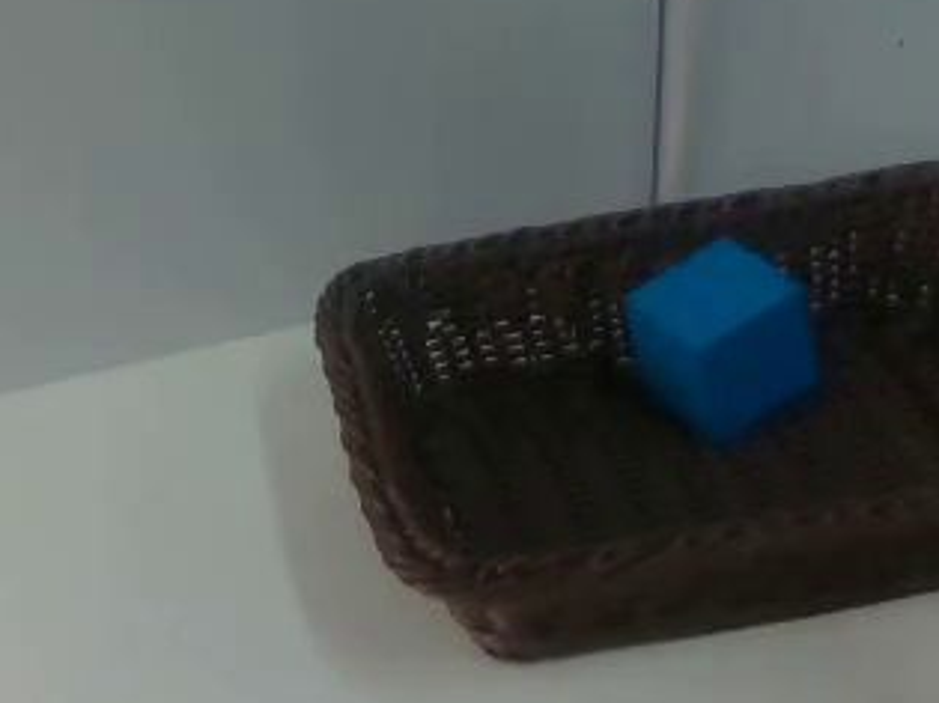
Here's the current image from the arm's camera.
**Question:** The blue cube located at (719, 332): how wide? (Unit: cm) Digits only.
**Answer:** 7.1

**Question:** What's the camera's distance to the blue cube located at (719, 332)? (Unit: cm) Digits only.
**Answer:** 68.1

